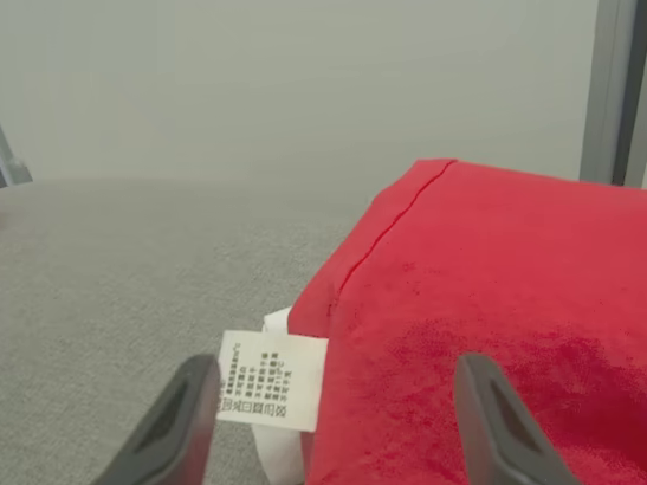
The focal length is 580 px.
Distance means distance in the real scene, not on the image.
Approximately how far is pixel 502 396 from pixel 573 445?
0.06 meters

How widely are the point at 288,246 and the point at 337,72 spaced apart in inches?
18.12

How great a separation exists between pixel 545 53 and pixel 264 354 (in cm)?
59.0

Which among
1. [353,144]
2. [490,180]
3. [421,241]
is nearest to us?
[421,241]

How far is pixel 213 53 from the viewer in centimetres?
82.6

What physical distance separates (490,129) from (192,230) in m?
0.43

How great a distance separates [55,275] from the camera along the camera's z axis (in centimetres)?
35.8

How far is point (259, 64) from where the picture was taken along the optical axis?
80.2cm

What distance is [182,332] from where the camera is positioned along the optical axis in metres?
0.28

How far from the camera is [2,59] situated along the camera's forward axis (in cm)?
101.6

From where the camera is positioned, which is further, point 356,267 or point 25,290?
point 25,290

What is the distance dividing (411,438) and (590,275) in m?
0.06

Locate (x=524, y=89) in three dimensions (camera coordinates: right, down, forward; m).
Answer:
(0.221, -0.166, 0.666)

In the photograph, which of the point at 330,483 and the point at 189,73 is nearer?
the point at 330,483

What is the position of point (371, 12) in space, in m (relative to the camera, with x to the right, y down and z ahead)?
(0.055, -0.260, 0.704)

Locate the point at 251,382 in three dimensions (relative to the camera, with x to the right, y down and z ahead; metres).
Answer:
(-0.019, 0.038, 0.154)

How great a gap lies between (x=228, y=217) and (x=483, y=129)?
406mm

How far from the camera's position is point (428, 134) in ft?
2.43

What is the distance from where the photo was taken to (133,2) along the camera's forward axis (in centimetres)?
84.7

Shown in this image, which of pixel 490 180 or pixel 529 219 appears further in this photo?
pixel 490 180

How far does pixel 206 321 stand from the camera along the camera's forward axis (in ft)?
0.93

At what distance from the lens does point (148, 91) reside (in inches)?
35.71

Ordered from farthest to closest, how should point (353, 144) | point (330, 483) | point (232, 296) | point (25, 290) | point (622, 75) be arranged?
point (353, 144) > point (622, 75) > point (25, 290) > point (232, 296) > point (330, 483)
